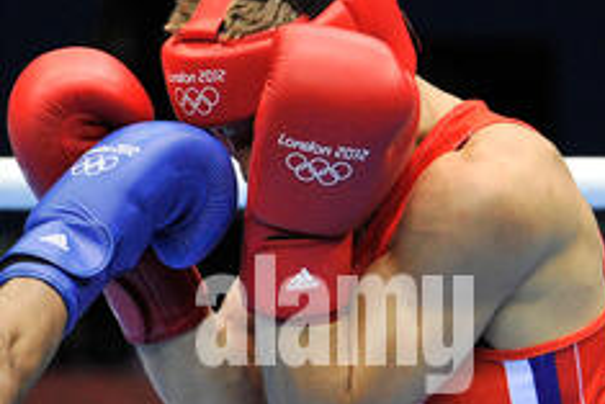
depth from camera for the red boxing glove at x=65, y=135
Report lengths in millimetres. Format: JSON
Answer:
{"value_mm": 2453}
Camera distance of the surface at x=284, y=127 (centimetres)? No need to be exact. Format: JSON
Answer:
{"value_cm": 229}
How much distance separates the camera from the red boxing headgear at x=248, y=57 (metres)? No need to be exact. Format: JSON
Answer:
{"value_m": 2.35}
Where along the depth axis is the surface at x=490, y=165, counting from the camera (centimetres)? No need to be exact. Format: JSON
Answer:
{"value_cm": 238}
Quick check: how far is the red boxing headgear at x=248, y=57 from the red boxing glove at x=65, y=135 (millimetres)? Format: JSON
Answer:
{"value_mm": 218}
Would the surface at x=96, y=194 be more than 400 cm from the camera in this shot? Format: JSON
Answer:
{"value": false}
